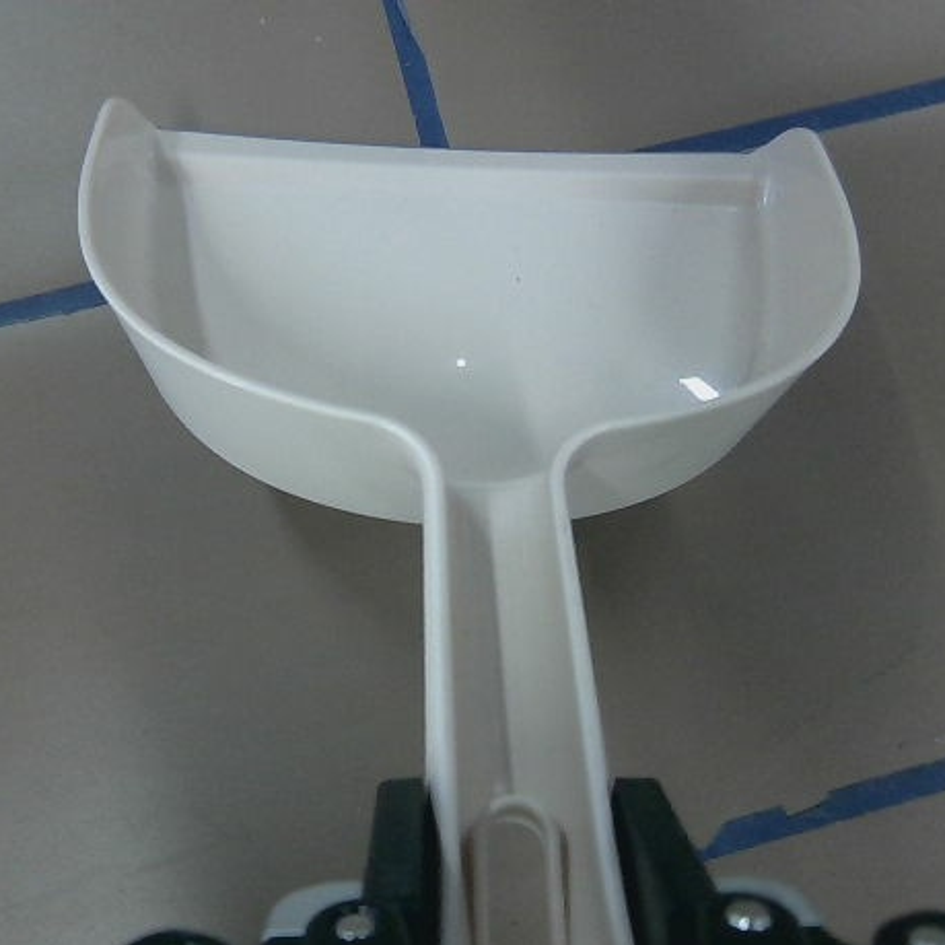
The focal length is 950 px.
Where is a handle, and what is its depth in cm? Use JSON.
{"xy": [534, 915], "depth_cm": 16.1}
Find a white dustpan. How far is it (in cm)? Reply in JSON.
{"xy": [488, 348], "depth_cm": 29.9}
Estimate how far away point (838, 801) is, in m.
0.318
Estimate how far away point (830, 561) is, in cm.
33.2
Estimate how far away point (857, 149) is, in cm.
36.0
